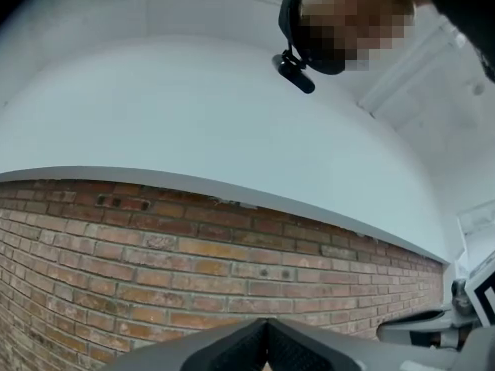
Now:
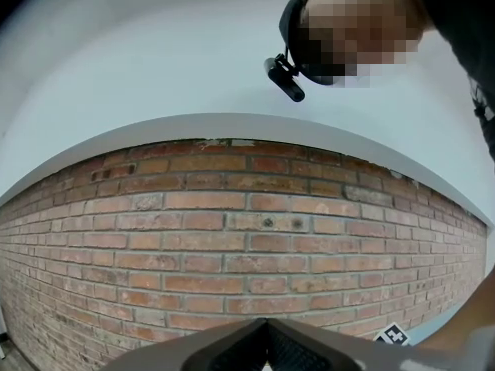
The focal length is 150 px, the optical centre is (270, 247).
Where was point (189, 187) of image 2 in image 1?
[201, 236]
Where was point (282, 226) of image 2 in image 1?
[274, 276]
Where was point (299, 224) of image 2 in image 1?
[287, 274]
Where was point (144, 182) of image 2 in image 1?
[158, 222]
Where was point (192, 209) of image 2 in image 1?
[203, 256]
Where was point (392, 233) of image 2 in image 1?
[355, 280]
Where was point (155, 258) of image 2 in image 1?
[162, 295]
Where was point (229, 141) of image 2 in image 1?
[237, 202]
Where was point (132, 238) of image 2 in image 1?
[140, 273]
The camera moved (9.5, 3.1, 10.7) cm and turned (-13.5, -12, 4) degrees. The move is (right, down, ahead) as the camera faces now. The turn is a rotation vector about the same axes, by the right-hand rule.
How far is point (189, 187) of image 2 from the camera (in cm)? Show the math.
In image 1: (201, 236)
Lens distortion: too large to triangulate
Depth by eye ≈ 37.0 cm
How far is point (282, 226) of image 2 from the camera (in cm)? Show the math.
In image 1: (274, 276)
Lens distortion: small
With the camera's turn undone = (274, 276) rotated by (13.5, 12, -4) degrees = (307, 239)
Disparity in x = 307 − 282 = 25 px
Pixels from centre = 307 − 270 = 37 px
Depth = (focal length × move right − pixels from centre × move ahead) ÷ disparity = (150 × 9.5 − 37 × 10.7) ÷ 25 = (1425 − 395.9) ÷ 25 = 1029.1 ÷ 25 = 41.2 cm
